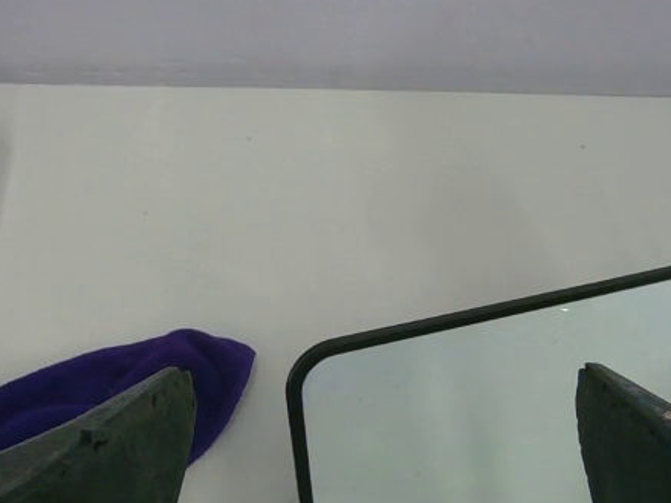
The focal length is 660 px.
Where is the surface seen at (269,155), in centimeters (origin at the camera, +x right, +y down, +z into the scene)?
(-5.6, -8.3, 58.9)

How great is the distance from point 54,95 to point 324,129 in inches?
9.14

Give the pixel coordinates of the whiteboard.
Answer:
(543, 419)

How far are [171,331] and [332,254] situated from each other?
13.9cm

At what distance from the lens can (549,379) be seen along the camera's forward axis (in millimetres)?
283

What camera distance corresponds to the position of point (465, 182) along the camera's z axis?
0.604m

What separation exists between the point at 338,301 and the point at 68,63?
32.2cm

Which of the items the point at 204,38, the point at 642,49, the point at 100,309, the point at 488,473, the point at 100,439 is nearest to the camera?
the point at 100,439

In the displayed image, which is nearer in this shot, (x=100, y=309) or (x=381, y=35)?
(x=100, y=309)

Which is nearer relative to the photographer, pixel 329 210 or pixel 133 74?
pixel 329 210

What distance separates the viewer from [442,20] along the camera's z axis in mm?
633

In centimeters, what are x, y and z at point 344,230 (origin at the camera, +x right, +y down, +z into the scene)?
(0.9, -1.7, 54.9)

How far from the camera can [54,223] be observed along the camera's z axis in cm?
51.2

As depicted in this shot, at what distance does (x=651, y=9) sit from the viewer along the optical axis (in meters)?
0.664

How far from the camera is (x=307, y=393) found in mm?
252

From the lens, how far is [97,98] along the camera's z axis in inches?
23.61

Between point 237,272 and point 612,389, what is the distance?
1.351ft

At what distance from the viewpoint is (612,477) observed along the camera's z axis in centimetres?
11.3
